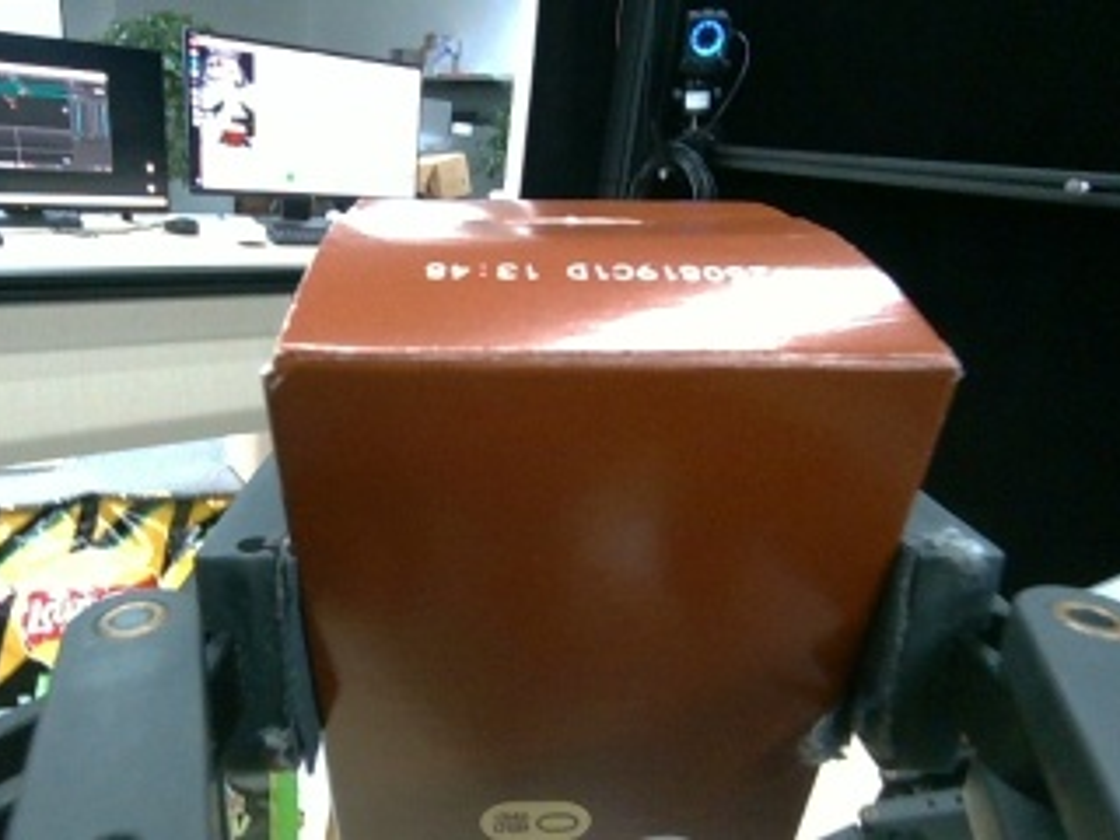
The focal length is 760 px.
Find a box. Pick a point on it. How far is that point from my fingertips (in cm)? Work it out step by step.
Where the fingertips would meet: pixel (560, 472), depth: about 11.4 cm
Box: pixel (607, 397), depth: about 6.3 cm
Forward = object depth - fingertip depth = 6.3 - 11.4 = -5.1 cm
Right of the fingertips: about 0.0 cm
Down from the fingertips: about -0.9 cm
Straight-line distance = sqrt(forward^2 + right^2 + down^2) = sqrt((-5.1)^2 + 0.0^2 + (-0.9)^2) = 5.2 cm
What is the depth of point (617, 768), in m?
0.085
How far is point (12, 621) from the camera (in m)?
0.332
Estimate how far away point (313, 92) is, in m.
1.821
